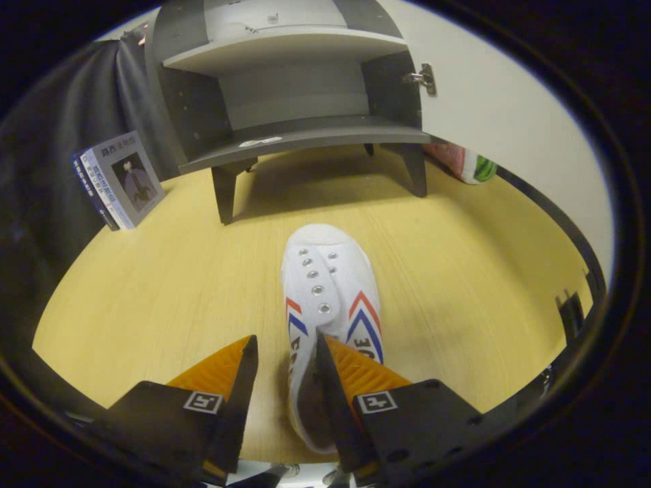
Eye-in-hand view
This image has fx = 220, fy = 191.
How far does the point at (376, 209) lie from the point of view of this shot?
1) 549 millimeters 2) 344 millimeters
2) 344 millimeters
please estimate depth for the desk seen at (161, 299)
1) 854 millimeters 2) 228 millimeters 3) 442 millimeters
2) 228 millimeters
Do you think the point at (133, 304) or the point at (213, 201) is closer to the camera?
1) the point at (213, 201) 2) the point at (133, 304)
2) the point at (133, 304)
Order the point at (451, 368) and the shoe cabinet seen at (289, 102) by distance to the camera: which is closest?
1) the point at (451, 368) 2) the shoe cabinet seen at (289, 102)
1) the point at (451, 368)
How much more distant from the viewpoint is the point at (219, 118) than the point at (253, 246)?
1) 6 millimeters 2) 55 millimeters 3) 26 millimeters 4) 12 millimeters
2) 55 millimeters
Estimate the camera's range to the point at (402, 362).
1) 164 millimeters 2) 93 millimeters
1) 164 millimeters
